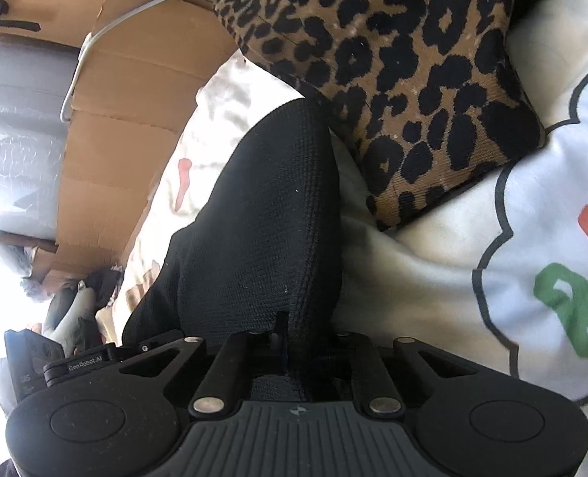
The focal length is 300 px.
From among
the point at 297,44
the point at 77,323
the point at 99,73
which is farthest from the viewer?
the point at 77,323

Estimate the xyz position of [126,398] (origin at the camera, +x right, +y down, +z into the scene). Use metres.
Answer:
(-0.037, 0.035, 0.052)

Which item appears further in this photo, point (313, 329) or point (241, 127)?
point (241, 127)

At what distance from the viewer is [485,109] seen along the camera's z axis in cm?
8.7

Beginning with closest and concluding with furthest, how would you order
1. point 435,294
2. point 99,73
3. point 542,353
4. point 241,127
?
point 542,353 < point 435,294 < point 241,127 < point 99,73

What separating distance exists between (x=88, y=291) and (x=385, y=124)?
36.52 inches

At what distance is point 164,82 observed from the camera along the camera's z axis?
1.254 feet

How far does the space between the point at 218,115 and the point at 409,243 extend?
26.9cm

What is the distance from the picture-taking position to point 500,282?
94 mm

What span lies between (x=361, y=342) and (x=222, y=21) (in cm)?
23.7

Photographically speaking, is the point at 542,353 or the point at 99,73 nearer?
the point at 542,353

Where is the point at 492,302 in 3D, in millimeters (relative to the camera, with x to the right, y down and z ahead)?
(77, 24, 96)

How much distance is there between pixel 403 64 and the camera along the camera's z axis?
121mm

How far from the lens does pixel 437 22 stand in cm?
9.8

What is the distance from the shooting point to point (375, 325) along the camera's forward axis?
0.444ft

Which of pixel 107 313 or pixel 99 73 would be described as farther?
pixel 107 313

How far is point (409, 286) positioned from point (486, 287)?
0.115 feet

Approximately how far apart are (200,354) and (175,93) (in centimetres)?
45.0

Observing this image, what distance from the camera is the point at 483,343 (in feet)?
0.318

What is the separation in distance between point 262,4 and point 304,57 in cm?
5.9

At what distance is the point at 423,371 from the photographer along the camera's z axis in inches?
2.57

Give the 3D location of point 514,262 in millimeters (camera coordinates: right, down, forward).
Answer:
(88, 9, 95)

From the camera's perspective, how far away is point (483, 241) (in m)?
0.105
